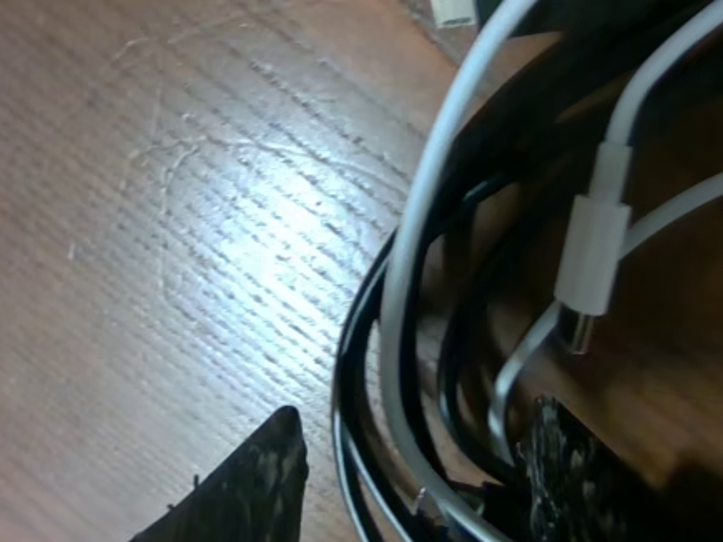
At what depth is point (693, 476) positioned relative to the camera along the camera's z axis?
10.5 cm

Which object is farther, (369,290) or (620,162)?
(369,290)

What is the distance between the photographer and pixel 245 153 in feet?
0.346

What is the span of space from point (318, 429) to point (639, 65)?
100mm

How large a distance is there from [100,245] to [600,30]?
110 millimetres

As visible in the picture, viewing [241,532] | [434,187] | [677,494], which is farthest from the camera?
[677,494]

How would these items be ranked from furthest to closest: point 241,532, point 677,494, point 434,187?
1. point 677,494
2. point 434,187
3. point 241,532

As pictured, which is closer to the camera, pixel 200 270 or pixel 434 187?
pixel 434 187

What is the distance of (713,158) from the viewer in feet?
0.266

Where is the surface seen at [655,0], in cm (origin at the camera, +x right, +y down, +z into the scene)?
(4.2, -3.8, 7.2)

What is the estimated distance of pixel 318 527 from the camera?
5.65 inches

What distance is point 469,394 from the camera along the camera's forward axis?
111 mm

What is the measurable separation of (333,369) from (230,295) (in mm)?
28

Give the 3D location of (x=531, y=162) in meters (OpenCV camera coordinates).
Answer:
(0.028, -0.018, 0.087)

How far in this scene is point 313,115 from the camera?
9.8 cm

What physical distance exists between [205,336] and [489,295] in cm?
6.7

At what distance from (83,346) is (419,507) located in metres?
0.091

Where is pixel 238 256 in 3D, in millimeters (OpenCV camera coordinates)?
(-26, -3, 116)

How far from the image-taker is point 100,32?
0.104 metres

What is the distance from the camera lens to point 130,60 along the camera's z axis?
104 mm

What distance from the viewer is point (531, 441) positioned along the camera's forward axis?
93 mm

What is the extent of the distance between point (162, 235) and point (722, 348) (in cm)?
11.3

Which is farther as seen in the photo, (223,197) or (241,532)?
(223,197)
